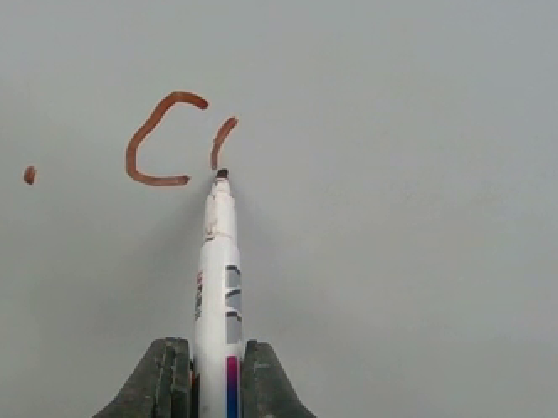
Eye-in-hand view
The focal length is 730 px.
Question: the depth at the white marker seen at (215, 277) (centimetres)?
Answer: 14.8 cm.

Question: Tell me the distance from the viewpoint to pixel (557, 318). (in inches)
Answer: 9.2 in.

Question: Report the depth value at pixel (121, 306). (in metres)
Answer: 0.216 m.

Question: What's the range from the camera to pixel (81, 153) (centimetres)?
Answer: 19.5 cm.

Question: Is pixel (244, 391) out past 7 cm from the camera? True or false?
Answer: True.

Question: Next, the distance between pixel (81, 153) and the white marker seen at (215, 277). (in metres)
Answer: 0.068 m.

